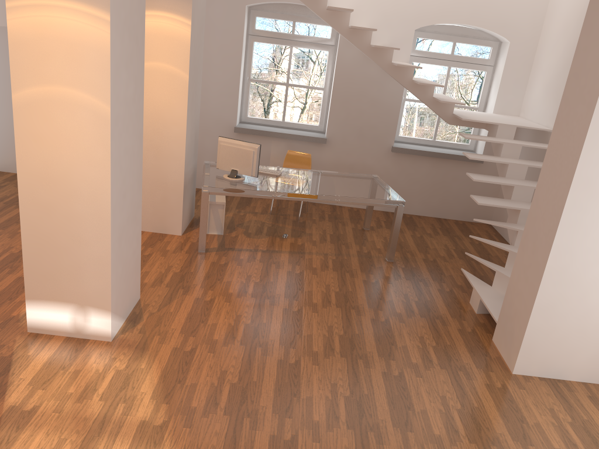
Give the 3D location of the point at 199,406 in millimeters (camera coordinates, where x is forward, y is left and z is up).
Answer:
(3375, 653, -1182)

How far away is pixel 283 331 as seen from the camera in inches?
171

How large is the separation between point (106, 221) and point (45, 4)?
1.40m

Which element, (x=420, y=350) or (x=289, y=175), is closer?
(x=420, y=350)

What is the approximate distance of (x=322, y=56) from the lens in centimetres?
913

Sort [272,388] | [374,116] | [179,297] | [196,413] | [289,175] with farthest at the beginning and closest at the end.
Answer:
[374,116]
[289,175]
[179,297]
[272,388]
[196,413]

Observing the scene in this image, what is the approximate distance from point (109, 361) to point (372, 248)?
140 inches

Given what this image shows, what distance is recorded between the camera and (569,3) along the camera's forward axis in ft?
20.6

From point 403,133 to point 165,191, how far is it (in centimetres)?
521

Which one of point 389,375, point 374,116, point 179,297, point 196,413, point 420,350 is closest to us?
point 196,413

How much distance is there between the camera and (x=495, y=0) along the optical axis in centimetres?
684

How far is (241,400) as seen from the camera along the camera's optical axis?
3473 millimetres

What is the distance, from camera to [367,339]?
438 cm

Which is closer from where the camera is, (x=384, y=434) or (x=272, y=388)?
(x=384, y=434)

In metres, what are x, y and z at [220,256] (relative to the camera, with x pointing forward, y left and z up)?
(5.60, 0.86, -0.34)

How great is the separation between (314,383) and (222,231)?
9.35 ft

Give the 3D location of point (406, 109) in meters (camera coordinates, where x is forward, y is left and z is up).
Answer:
(9.41, -1.95, 2.08)

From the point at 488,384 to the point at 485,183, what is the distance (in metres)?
4.33

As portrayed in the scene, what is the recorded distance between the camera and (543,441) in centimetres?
345

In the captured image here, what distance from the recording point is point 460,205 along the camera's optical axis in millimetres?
7809

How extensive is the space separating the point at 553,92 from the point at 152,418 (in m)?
5.90

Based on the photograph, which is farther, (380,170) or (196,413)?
(380,170)

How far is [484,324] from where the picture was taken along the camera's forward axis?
4.89 meters
